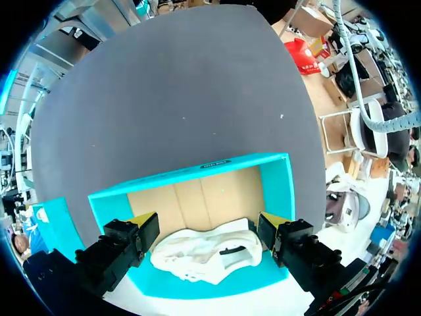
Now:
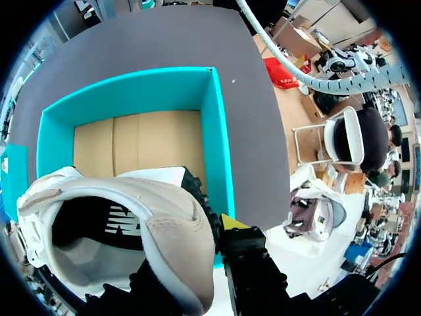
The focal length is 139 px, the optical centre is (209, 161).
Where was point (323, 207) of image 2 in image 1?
[351, 199]
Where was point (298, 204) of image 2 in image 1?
[329, 198]
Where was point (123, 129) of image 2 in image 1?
[186, 191]
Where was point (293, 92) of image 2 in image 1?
[315, 77]
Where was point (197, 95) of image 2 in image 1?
[261, 163]
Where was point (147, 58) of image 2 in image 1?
[182, 99]
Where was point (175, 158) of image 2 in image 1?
[241, 209]
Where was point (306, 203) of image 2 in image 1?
[336, 197]
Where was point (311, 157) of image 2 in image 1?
[338, 143]
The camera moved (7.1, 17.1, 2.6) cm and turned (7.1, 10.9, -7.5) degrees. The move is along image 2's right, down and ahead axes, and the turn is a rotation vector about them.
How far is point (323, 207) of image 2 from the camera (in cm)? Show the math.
In image 1: (351, 199)
Lens distortion: too large to triangulate
Depth by eye ≈ 68.8 cm
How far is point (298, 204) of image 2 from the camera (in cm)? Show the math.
In image 1: (329, 198)
Lens distortion: too large to triangulate
Depth by eye ≈ 80.1 cm
